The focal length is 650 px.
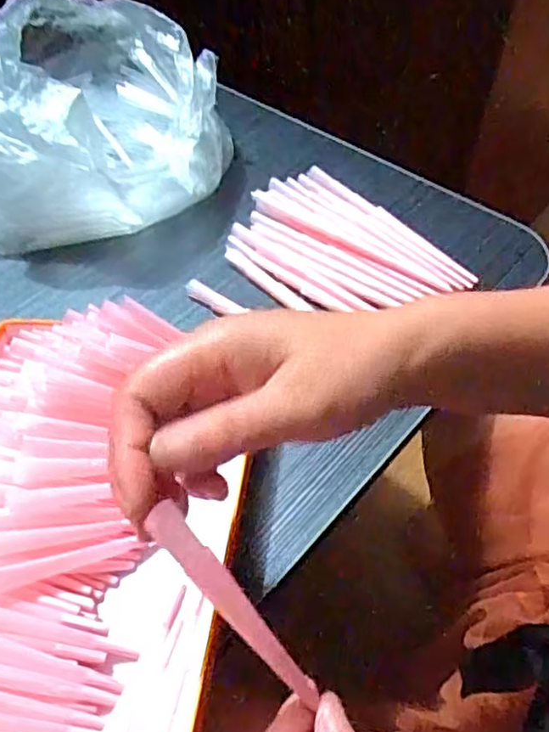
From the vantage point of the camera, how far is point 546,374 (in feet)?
0.998

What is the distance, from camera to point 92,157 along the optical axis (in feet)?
1.566

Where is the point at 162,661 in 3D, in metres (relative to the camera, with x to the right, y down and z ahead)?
(-0.060, 0.159, 0.343)

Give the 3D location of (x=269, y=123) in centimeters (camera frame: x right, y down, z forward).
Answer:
(-0.5, -24.2, 65.7)

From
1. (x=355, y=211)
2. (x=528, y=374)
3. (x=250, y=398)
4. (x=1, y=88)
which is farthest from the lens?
(x=355, y=211)

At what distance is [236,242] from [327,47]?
0.531 m

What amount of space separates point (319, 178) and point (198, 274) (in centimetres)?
15.2

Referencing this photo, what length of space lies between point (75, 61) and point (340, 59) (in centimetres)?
43.5

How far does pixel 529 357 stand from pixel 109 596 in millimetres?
259

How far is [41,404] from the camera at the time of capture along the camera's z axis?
0.384 metres

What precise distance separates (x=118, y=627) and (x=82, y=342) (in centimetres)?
16.8

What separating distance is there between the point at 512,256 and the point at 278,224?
19.7 centimetres

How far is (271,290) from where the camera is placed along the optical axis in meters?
0.518

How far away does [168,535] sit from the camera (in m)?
0.225

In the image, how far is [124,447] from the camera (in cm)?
24.8

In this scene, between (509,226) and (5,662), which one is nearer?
(5,662)

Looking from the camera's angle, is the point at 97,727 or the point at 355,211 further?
the point at 355,211

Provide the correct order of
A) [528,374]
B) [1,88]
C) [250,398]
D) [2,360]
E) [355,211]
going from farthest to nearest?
[355,211], [1,88], [2,360], [528,374], [250,398]

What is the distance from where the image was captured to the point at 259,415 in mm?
245

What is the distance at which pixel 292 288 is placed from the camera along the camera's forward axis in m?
0.517

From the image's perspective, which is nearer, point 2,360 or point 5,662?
point 5,662

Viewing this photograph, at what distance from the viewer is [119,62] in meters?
0.604

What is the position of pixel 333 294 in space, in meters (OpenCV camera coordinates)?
(0.045, -0.055, 0.504)
